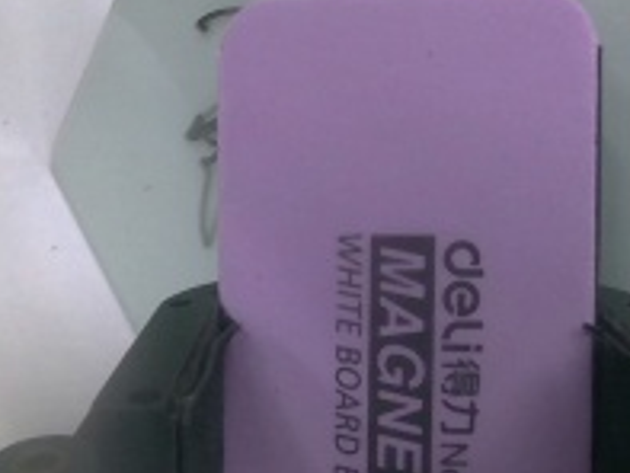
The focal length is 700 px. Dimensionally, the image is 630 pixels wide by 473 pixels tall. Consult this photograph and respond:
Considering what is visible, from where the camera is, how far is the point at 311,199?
0.082 meters

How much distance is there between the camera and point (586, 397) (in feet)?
0.245

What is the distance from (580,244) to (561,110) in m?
0.015

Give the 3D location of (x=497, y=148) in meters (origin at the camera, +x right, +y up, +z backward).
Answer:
(0.021, 0.010, -0.079)

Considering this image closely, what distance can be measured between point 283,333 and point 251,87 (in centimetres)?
3.0

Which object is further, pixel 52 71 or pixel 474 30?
pixel 52 71

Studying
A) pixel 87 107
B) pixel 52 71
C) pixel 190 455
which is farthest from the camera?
pixel 52 71

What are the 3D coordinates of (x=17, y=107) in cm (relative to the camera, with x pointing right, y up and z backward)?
(-10.5, 4.5, -25.3)

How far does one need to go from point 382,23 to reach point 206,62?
0.103m

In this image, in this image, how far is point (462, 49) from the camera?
0.268 ft

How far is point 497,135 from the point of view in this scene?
0.079m

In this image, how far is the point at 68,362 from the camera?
186 mm

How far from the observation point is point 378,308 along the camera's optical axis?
0.079m

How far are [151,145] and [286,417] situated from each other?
130 millimetres

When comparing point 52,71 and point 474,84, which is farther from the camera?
point 52,71

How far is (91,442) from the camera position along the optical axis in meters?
0.066

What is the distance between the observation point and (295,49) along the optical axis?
8.6 cm
